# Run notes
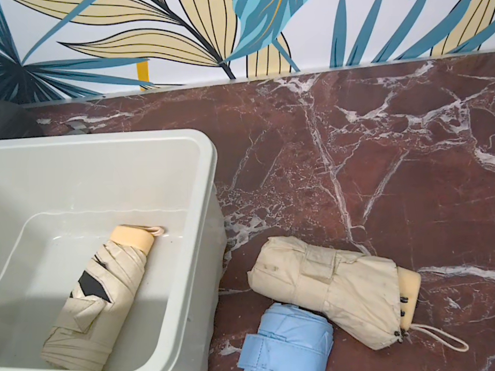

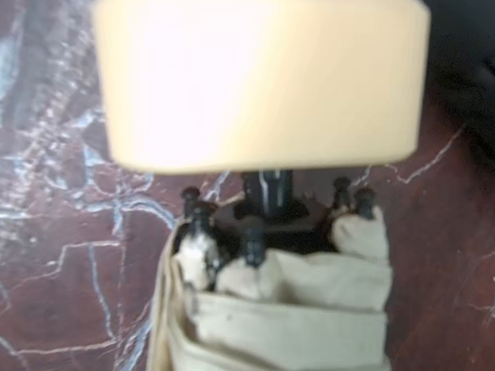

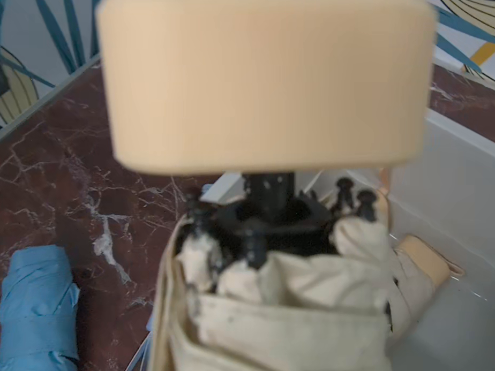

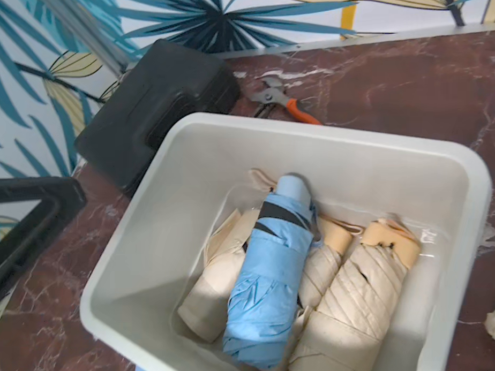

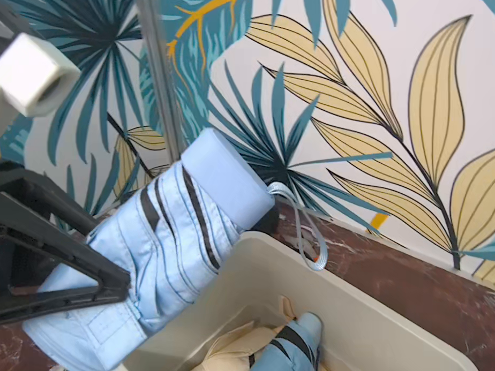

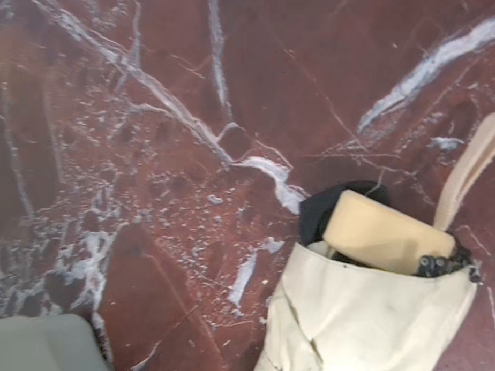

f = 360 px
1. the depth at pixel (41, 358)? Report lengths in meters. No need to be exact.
~0.21 meters
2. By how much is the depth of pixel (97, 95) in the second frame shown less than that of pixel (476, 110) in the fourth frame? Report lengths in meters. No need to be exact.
0.28 meters
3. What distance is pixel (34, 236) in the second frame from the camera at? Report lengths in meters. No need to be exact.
~0.12 meters
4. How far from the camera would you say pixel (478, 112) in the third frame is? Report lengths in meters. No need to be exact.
~0.46 meters
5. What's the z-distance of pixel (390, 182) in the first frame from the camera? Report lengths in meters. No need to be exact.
~0.44 meters
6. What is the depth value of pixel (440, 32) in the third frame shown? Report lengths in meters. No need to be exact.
~0.52 meters
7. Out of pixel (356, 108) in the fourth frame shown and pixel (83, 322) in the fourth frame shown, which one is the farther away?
Pixel (356, 108) in the fourth frame shown
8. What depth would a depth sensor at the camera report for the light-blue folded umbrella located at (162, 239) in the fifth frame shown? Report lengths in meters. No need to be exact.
~0.20 meters
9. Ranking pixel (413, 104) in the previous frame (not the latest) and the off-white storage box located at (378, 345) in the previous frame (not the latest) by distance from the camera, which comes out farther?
Pixel (413, 104) in the previous frame (not the latest)
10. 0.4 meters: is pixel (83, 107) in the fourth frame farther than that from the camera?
Yes
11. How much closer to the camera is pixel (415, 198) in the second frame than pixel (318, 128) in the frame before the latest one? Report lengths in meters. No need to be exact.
0.53 meters
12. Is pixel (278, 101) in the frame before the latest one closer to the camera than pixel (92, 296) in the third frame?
No
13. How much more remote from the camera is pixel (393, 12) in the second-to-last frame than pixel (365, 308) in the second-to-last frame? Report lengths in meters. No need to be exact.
~0.16 meters
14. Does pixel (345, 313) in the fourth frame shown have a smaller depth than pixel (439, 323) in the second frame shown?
No
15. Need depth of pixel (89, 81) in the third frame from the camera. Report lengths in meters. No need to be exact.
~0.56 meters
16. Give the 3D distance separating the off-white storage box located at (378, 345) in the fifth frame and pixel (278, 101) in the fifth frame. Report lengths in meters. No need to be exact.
~0.46 meters
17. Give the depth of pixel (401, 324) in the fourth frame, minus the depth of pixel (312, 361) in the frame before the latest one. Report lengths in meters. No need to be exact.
-0.05 meters
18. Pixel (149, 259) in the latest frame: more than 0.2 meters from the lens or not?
Yes
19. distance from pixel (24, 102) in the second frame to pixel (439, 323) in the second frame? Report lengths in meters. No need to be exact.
~0.16 meters
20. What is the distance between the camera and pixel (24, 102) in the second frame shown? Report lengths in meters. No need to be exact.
~0.11 meters
